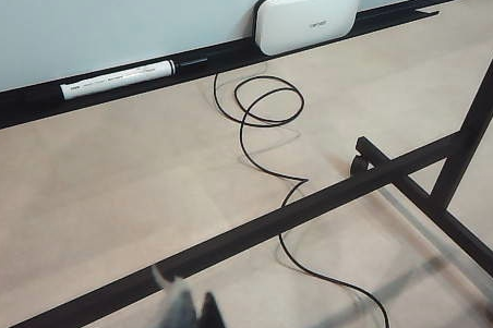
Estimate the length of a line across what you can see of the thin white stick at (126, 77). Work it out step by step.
Actual size ~ 10.9 cm
Endpoints: (62, 93), (175, 66)
Apparent size = sqrt((175 - 62)**2 + (93 - 66)**2) = 116 px
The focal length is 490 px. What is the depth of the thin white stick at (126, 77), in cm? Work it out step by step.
Depth = focal length * actual size / apparent size = 490 * 10.9 / 116 = 46.0 cm
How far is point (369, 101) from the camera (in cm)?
163.0
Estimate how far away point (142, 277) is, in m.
0.70
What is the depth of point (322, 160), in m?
1.39
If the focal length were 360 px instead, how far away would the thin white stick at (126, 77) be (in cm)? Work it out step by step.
Depth = focal length * actual size / apparent size = 360 * 10.9 / 116 = 33.8 cm
